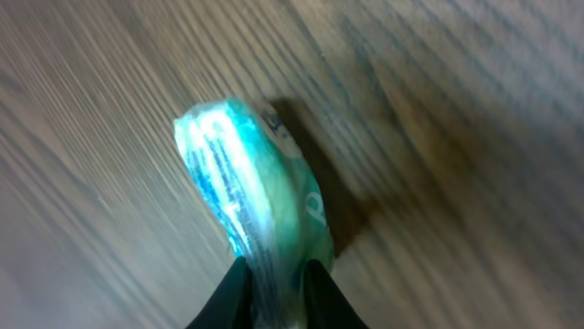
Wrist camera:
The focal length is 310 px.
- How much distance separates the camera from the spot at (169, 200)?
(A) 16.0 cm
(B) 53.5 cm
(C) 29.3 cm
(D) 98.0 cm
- A
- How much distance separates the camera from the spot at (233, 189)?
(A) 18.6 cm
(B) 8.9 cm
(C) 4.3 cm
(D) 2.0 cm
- B
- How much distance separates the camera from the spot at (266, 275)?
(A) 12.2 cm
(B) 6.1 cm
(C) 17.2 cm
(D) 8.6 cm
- D
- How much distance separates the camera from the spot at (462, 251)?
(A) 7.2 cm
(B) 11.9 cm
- B
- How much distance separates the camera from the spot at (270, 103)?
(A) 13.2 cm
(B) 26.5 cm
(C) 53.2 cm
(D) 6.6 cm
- A
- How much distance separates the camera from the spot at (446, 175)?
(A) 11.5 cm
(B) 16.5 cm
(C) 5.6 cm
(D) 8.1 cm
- A
